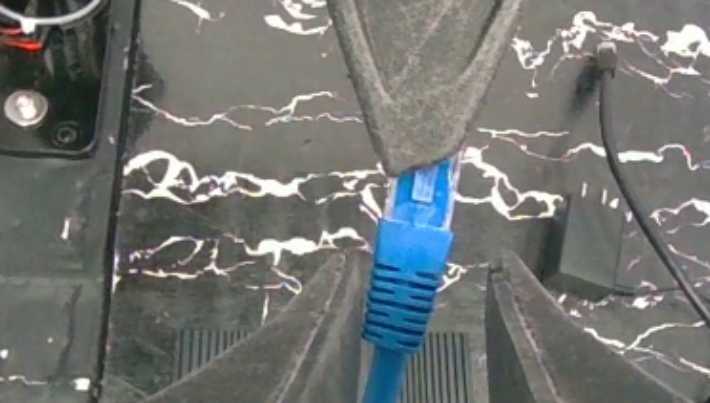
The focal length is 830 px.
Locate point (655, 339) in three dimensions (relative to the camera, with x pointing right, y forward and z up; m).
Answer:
(0.169, 0.454, -0.077)

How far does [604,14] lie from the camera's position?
1.760 ft

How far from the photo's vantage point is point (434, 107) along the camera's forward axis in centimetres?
13.7

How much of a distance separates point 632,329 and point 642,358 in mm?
16

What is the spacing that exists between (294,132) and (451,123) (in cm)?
33.0

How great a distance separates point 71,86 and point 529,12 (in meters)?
0.280

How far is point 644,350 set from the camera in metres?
0.450

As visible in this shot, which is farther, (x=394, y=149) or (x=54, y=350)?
(x=54, y=350)

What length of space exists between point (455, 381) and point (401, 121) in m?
0.304

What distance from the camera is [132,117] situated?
0.451m

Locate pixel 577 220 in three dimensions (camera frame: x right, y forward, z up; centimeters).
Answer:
(12.3, 44.6, -1.0)

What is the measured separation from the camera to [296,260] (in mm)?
436

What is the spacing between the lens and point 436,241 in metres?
0.143

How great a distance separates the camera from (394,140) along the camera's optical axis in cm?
13.7

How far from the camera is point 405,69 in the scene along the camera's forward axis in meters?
0.136

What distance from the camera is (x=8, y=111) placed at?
0.432 m

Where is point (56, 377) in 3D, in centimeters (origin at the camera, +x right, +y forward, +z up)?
(-13.6, 39.8, -8.0)

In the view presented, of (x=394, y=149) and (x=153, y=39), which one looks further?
(x=153, y=39)

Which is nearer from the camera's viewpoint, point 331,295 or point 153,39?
point 331,295

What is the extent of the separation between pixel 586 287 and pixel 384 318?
323mm

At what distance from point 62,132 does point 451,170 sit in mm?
335

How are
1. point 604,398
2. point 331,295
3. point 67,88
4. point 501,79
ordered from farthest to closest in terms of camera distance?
point 501,79, point 67,88, point 331,295, point 604,398

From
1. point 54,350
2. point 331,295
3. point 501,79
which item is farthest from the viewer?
point 501,79
